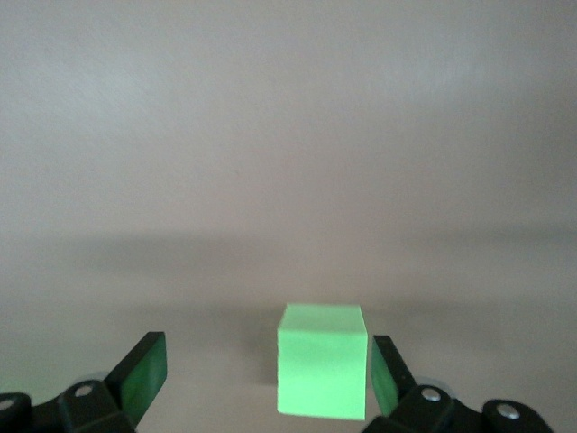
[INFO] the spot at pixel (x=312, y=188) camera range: 26.9 centimeters
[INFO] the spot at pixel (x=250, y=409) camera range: 31.0 centimeters
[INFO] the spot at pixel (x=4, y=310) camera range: 31.6 centimeters
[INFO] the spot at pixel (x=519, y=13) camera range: 23.6 centimeters
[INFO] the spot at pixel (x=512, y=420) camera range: 9.1 centimeters
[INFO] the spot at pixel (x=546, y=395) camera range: 28.4 centimeters
